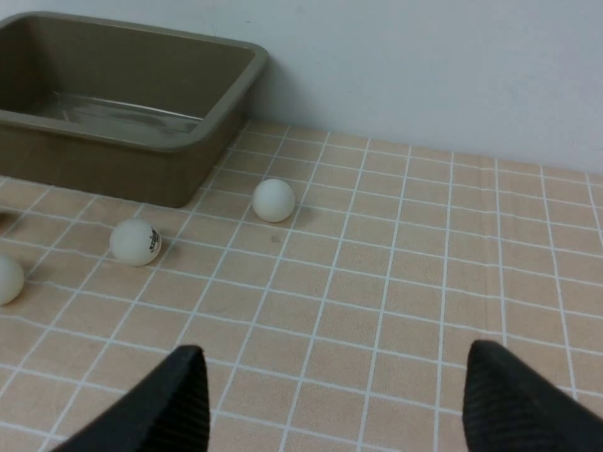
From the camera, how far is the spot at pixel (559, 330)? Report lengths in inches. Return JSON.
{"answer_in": 17.5}
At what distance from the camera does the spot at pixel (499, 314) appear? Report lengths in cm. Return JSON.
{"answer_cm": 45.5}
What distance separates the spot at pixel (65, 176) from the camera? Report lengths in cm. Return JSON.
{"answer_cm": 54.6}
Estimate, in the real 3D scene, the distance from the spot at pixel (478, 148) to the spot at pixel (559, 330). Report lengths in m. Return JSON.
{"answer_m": 0.257}
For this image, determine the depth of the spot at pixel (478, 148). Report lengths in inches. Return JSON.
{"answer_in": 25.0}
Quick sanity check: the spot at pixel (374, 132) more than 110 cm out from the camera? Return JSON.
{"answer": false}
